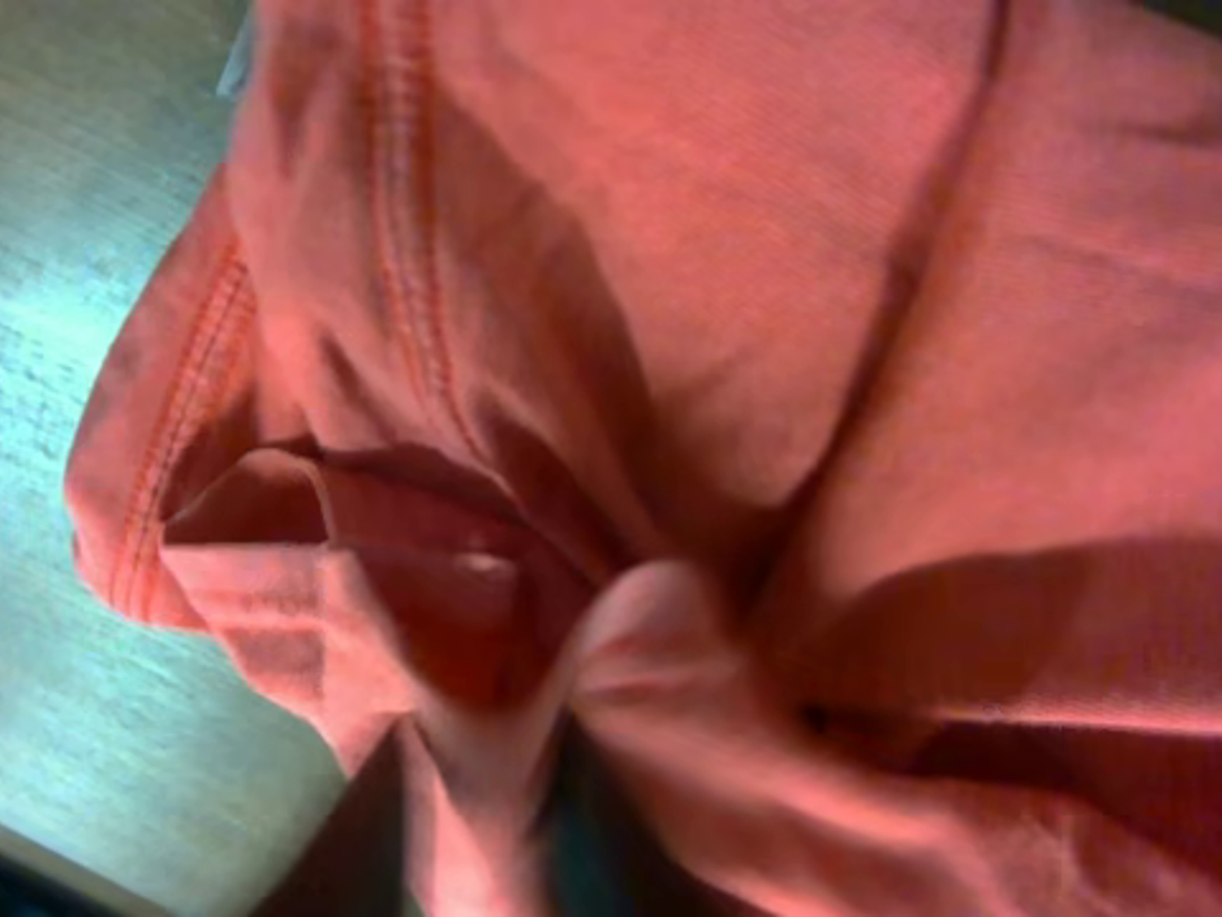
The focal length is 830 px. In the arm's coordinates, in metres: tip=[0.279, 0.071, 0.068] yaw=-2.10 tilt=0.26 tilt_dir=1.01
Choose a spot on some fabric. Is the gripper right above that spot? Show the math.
Fabric: pixel (698, 403)
Going straight down, the gripper lands at: (564, 549)
Gap right in the picture ≈ 0.019 m
Gap up in the picture ≈ 0.021 m
Picture right, in the arm's axes = (cos(yaw), sin(yaw)) = (cos(-2.10), sin(-2.10)) = (-0.505, -0.863)
Picture up, in the arm's axes = (-sin(yaw), cos(yaw)) = (0.863, -0.505)
Move = gap right * picture right + gap up * picture up = 0.019 * (-0.505, -0.863) + 0.021 * (0.863, -0.505) = (0.009, -0.027) m
New position = tip + move = (0.279, 0.071) + (0.009, -0.027) = (0.288, 0.044) m
Length of the move = sqrt(0.009^2 + (-0.027)^2) = 0.028 m
Lined up (within 0.02 m)? 0.028 >= 0.02, so no
